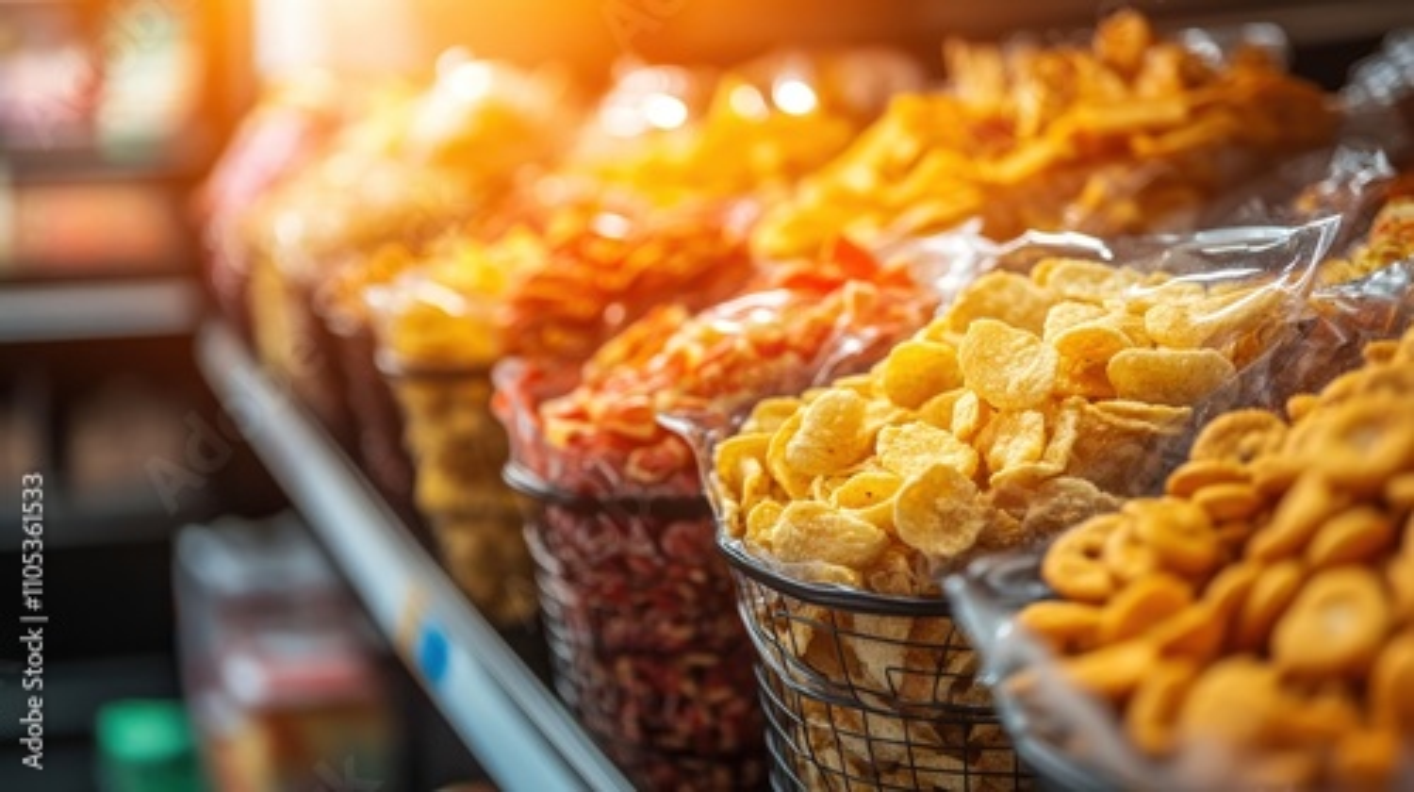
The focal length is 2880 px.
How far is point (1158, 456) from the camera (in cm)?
88.4
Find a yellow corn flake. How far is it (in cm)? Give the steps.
Position in the image: (1169, 374)
Opposite edges: (1109, 377), (1234, 371)
Span in pixels = sqrt((1234 - 1109)**2 + (377 - 371)**2) = 125 px
True span ~ 3.9 cm
Depth = focal length * true span / span in pixels = 2880 * 3.9 / 125 = 89.9 cm
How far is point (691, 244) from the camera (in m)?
1.378
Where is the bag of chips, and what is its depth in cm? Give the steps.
Position in the image: (1064, 142)
Opposite edges: (759, 227), (1330, 97)
Span in pixels = sqrt((1330 - 759)**2 + (227 - 97)**2) = 586 px
True span ~ 28.0 cm
Depth = focal length * true span / span in pixels = 2880 * 28.0 / 586 = 137.6 cm
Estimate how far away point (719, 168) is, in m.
1.688
